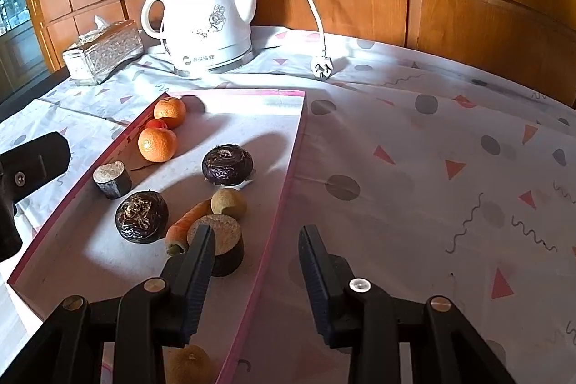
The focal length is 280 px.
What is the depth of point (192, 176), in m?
0.26
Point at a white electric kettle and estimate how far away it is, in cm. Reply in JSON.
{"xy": [212, 22], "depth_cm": 39.6}
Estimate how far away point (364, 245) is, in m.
0.18
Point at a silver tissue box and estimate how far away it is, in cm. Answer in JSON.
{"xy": [103, 52], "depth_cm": 51.7}
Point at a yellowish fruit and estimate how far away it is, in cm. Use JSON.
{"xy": [190, 370], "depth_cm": 11.4}
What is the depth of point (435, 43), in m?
0.38
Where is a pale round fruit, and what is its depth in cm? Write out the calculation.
Pixel: (229, 202)
Endpoints: (211, 198), (247, 206)
Size in pixels = √((247 − 211)² + (206 − 198)²) = 37 px
Real size ≈ 2.7 cm
Depth = focal length × real size / size in pixels = 280 × 2.7 / 37 = 20.4 cm
